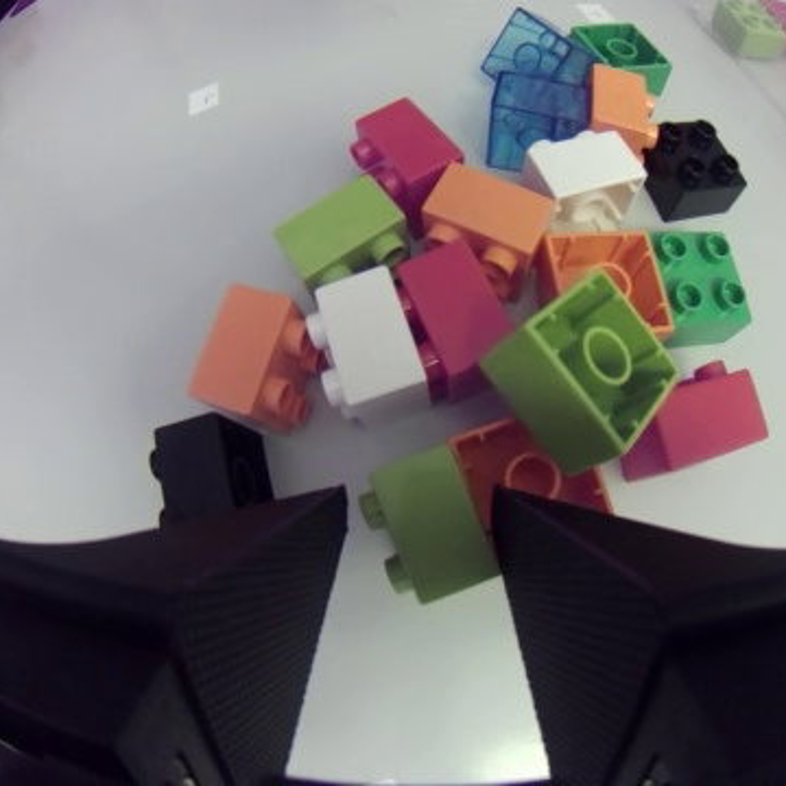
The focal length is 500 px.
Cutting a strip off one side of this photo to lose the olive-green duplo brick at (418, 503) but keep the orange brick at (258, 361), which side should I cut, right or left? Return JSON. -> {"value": "right"}
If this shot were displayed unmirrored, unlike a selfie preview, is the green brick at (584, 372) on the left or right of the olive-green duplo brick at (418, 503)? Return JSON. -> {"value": "right"}
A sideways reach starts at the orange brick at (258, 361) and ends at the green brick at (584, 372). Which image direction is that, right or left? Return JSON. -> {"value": "right"}
